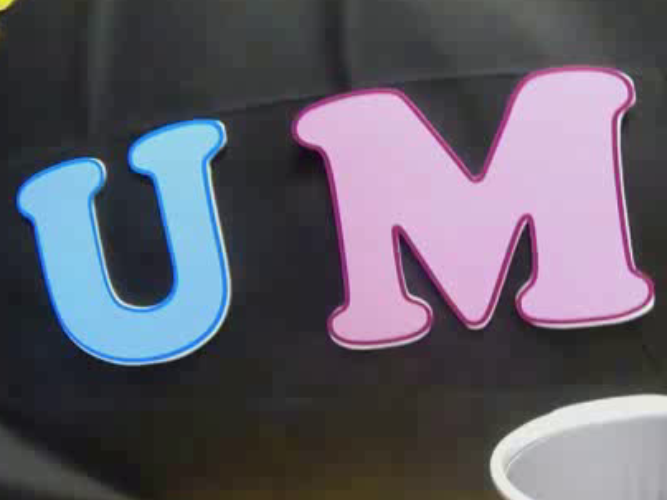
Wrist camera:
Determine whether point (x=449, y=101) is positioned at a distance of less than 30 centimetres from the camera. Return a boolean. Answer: False
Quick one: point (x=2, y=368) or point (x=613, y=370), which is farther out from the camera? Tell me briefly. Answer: I'd go with point (x=2, y=368).
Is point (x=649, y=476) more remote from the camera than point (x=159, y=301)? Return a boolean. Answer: False
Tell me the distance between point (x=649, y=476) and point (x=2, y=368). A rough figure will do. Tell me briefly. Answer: 82 centimetres
